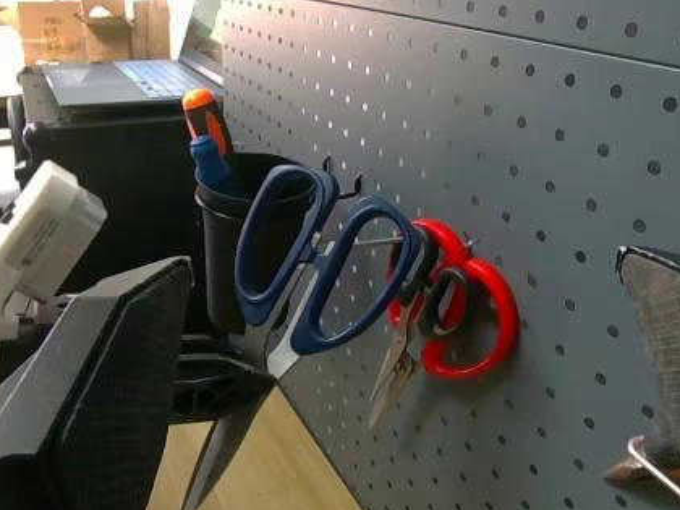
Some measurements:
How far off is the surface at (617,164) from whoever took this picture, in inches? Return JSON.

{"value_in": 10.4}

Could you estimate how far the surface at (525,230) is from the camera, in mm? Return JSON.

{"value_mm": 319}

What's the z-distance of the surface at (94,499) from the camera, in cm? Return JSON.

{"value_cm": 7.0}

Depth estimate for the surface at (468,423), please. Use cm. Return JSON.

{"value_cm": 40.0}

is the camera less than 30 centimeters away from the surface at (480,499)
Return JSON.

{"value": false}

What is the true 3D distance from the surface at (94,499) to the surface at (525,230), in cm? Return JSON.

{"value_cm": 27.9}

